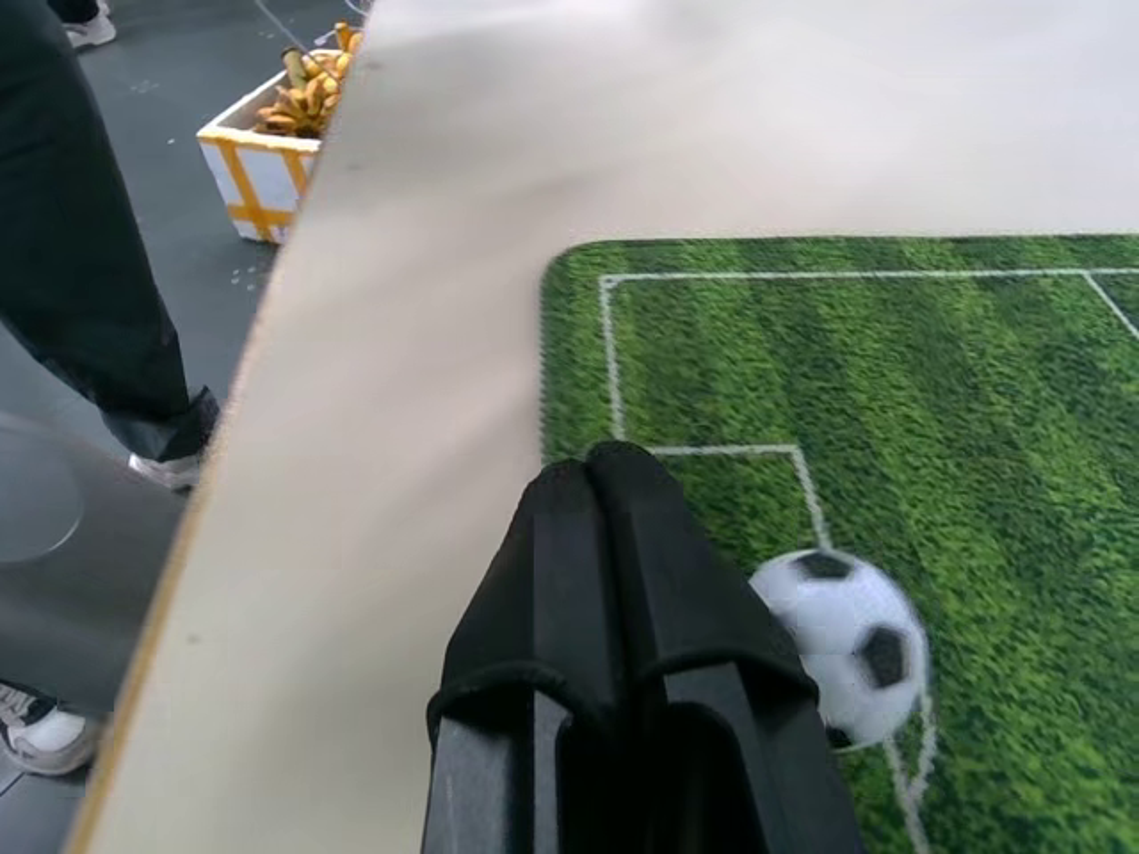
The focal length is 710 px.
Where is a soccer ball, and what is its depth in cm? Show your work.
Location: (851, 621)
Edge pixels: (809, 551), (898, 727)
Apparent size = sqrt((898 - 809)^2 + (727 - 551)^2) = 197 px
Real size ≈ 2.4 cm
Distance = focal length * real size / apparent size = 710 * 2.4 / 197 = 8.6 cm
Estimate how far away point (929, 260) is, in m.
0.152
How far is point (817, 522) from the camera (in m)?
0.110
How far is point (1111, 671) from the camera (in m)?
0.094
